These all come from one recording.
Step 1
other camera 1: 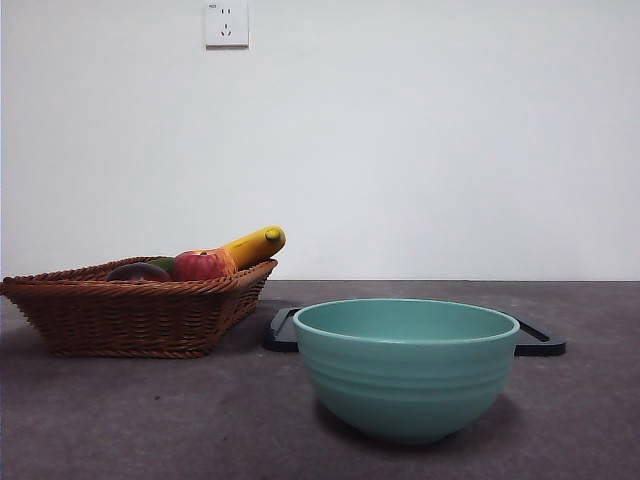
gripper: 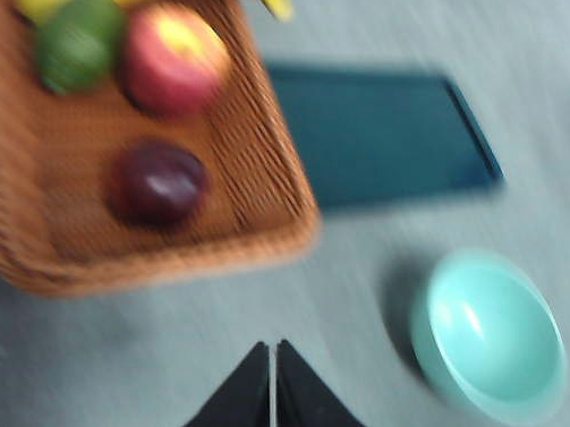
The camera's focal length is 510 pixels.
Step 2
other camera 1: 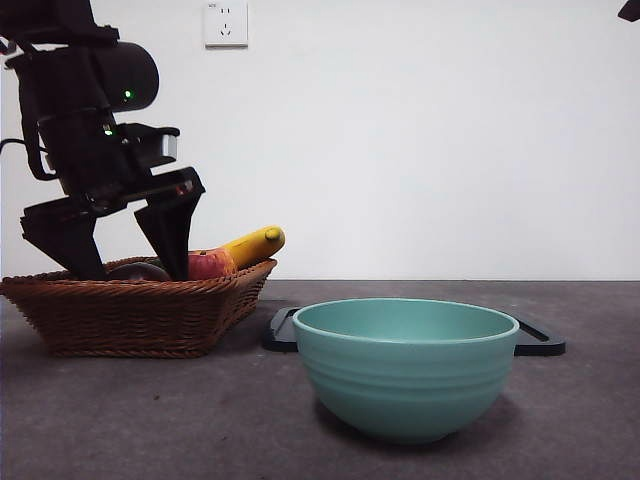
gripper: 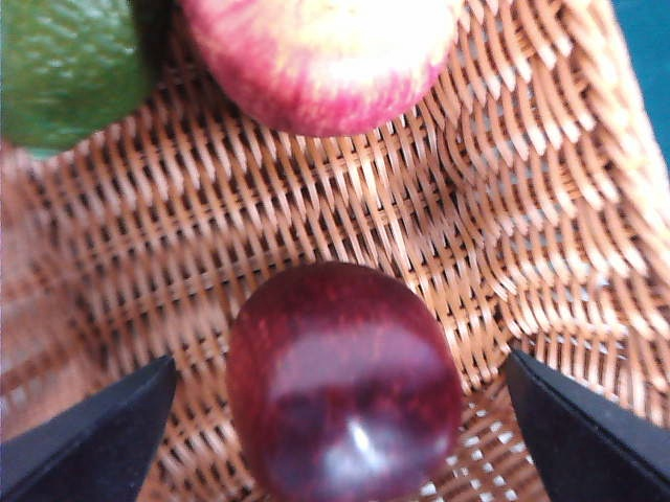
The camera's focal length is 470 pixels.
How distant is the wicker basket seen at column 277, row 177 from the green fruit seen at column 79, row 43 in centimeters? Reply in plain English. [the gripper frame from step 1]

Straight line: 15.6 centimeters.

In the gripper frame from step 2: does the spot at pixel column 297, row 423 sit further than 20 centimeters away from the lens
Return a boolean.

false

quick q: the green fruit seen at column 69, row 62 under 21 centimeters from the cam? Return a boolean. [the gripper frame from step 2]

true

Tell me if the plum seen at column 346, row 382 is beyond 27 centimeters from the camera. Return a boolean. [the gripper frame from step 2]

false

